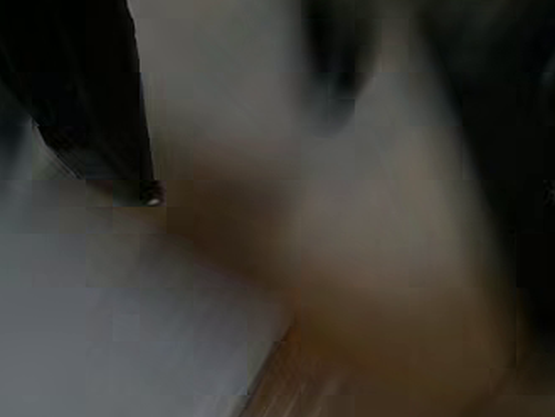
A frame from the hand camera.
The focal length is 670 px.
From the lens, the spot at (x=133, y=131) is about 3.9 inches away.
When the spot at (x=365, y=73) and the spot at (x=550, y=412) are compared by camera distance, the farther is the spot at (x=550, y=412).
The camera's distance to the spot at (x=323, y=86) comes out to 26.0 inches.
